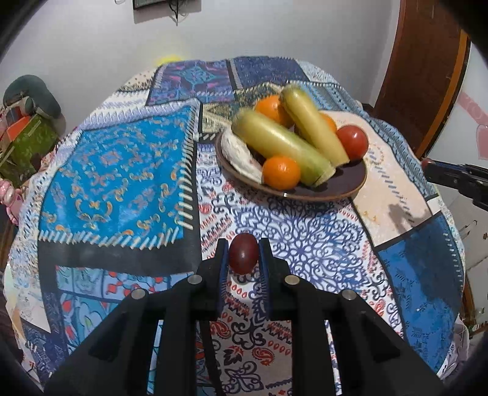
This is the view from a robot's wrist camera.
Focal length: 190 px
Does the round dark brown plate at column 349, row 178 appear somewhere other than left of the photo's centre?
=> Yes.
A crop window starts centred on the image; to move it farther from the round dark brown plate at column 349, row 178, should it slide left or right?
=> Left.
